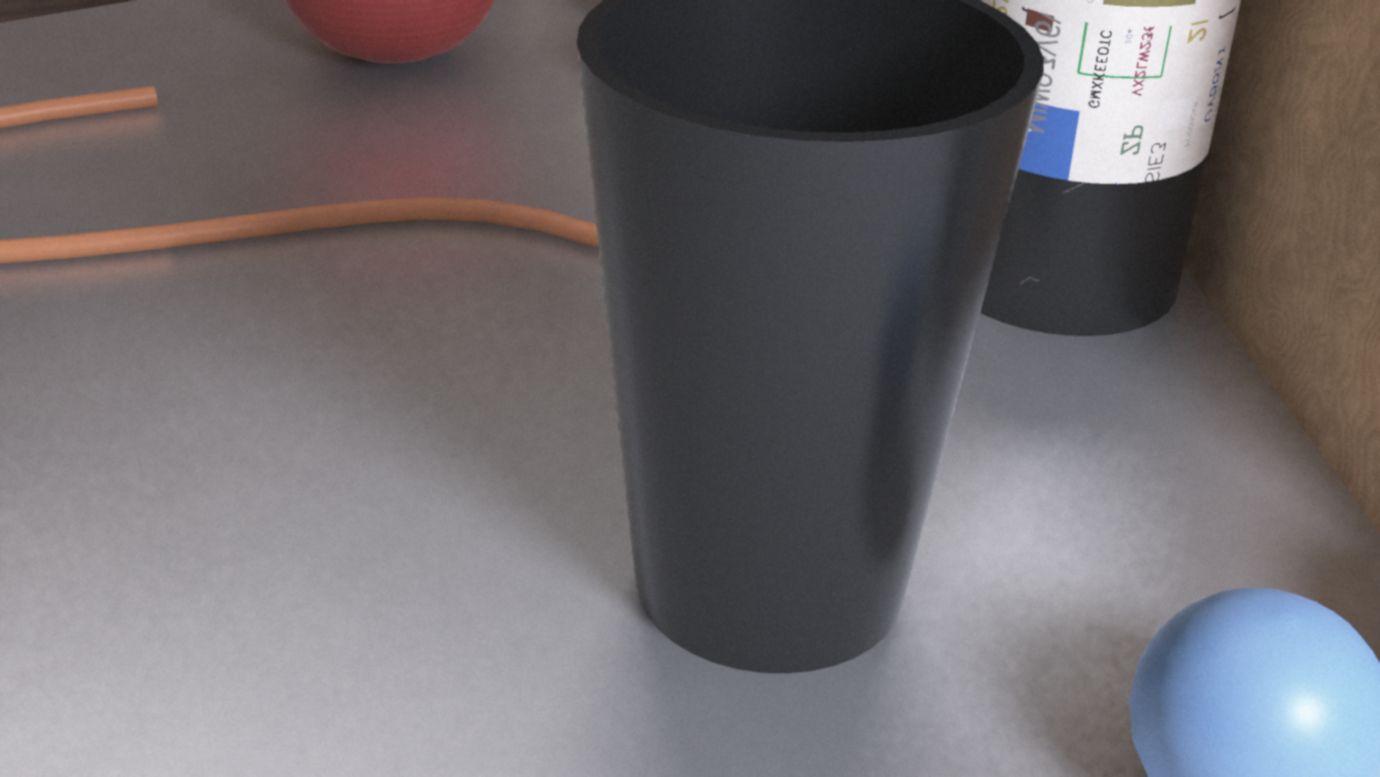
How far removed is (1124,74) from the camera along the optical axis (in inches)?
14.73

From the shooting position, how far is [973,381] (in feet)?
1.29

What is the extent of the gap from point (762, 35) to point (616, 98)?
0.06m

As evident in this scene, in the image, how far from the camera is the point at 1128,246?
0.40 meters

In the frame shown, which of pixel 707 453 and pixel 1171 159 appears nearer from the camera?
pixel 707 453

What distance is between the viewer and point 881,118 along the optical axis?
30.7cm

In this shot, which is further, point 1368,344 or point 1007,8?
point 1007,8

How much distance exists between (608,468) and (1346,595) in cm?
14.7

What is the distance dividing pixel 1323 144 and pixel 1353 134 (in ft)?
0.04

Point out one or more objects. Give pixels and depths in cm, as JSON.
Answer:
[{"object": "cup", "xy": [793, 295], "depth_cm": 25.7}]

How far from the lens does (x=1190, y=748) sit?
0.861 ft

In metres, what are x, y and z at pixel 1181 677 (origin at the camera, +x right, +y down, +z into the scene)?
(0.075, 0.044, 0.265)

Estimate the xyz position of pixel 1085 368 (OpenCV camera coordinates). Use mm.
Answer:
(91, -5, 398)

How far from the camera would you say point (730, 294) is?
260 millimetres

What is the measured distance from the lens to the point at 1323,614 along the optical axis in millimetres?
268

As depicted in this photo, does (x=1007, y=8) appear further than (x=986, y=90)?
Yes

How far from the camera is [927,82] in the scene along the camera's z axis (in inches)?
11.75

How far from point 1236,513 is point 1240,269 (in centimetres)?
7.8
